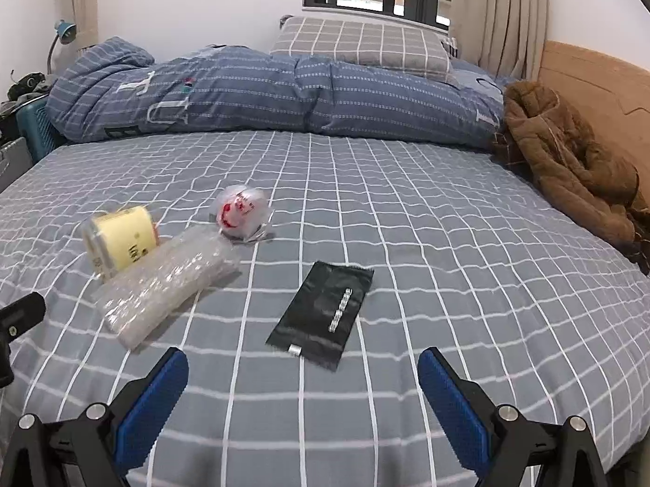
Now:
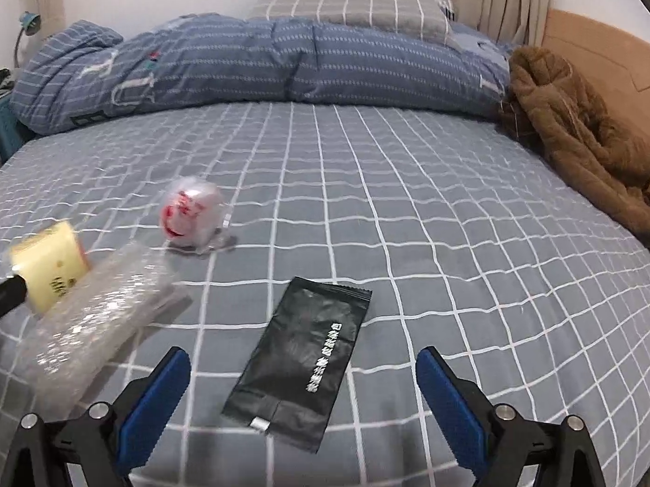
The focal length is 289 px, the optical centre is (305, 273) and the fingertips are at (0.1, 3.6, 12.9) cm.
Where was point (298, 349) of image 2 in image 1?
[321, 304]
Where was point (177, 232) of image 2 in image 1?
[231, 224]
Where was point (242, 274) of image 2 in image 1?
[279, 257]
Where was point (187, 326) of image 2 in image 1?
[237, 289]
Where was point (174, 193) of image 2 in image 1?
[229, 196]
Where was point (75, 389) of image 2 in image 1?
[142, 330]
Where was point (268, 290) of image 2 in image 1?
[299, 268]
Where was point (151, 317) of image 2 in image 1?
[209, 282]
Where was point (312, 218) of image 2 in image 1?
[330, 224]
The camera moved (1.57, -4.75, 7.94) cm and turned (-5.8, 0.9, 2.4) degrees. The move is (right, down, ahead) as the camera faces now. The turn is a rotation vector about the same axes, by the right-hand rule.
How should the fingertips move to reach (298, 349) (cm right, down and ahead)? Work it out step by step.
Match in image 1: (321, 304)
Lens distortion: small
Without the rotation = (321, 304) rotated by (5.8, -0.9, -2.4) degrees = (317, 274)
Shift in y = 274 - 349 = -75 px
Pixels from centre = 274 - 273 = 1 px
Depth = (focal length · move down - pixels from centre · move ahead) / shift = (289 · (-4.75) - 1 · 7.94) / (-75) = (-1372.75 - 7.94) / (-75) = -1380.69 / (-75) = 18.4 cm
Right of the camera ≈ -0.5 cm
Down from the camera ≈ 5.0 cm
Offset = (right, down, depth) - fingertips = (-0.5, 5.0, 18.4) - (0.1, 3.6, 12.9) = (-0.6, 1.4, 5.5) cm
Would closing now pinch that exact spot? no
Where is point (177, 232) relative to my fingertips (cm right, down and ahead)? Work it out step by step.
Match in image 1: (231, 224)
Lens distortion: too large to triangulate
Estimated depth ≈ 21.5 cm
Right of the camera ≈ -10.3 cm
Down from the camera ≈ -3.3 cm
Offset = (right, down, depth) - fingertips = (-10.3, -3.3, 21.5) - (0.1, 3.6, 12.9) = (-10.4, -6.9, 8.6) cm
Would closing now pinch that exact spot? no
